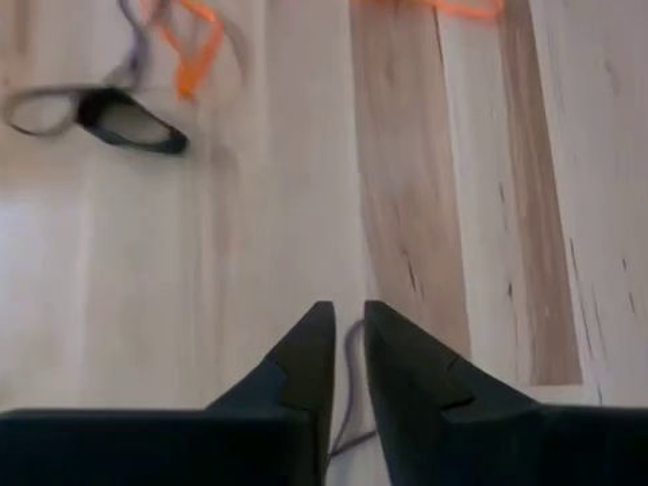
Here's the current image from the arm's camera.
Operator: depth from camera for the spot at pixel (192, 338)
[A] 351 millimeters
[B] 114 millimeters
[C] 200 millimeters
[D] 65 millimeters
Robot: [C]
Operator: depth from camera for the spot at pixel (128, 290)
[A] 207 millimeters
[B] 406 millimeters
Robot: [A]
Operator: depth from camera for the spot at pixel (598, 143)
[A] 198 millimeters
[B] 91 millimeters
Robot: [A]
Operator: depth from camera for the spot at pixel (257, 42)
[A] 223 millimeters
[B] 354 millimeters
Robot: [A]
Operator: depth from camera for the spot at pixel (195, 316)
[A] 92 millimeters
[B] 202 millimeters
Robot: [B]
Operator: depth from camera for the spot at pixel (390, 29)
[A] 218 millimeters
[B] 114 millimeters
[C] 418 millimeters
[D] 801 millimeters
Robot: [A]
